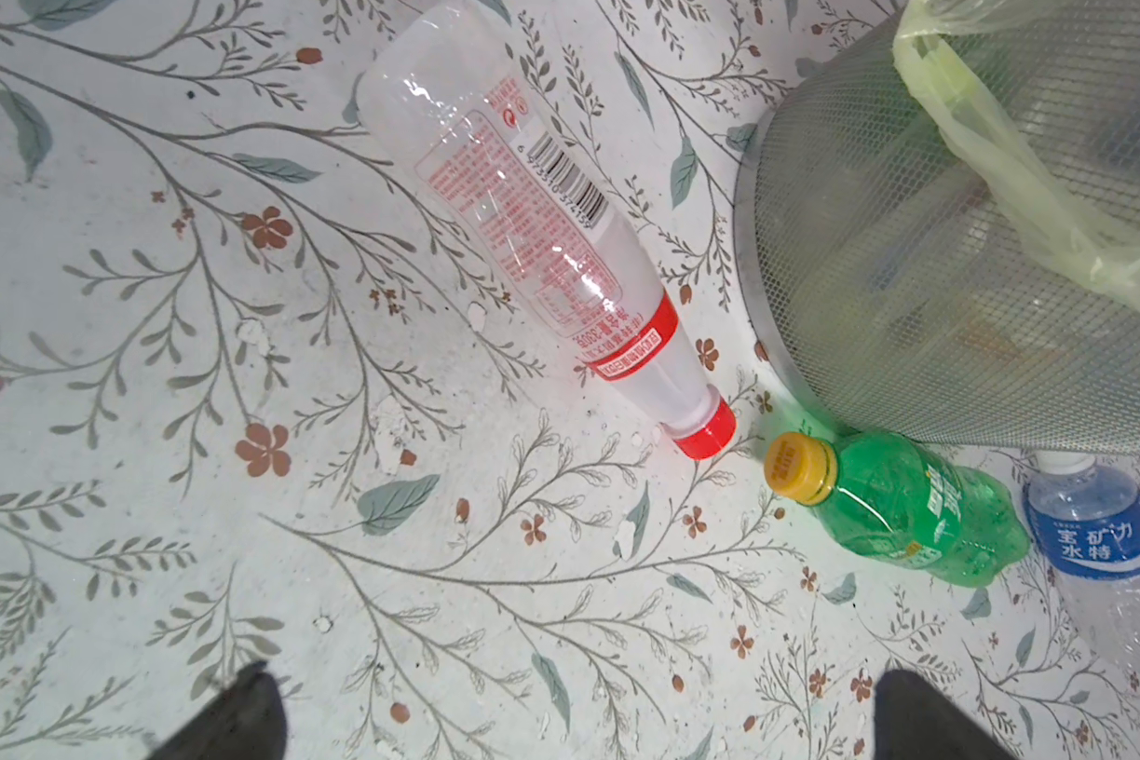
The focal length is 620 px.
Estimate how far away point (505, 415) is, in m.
0.26
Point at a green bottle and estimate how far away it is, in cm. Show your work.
Position in the image: (915, 511)
Edges: (872, 557), (921, 450)
Span in pixels = √((921 - 872)² + (557 - 450)²) = 118 px
Physical span ≈ 5.5 cm
Depth = focal length · physical span / span in pixels = 620 · 5.5 / 118 = 28.9 cm
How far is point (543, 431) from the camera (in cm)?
27.1
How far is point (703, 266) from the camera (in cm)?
32.7
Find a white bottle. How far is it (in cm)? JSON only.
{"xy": [449, 108], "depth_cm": 20.3}
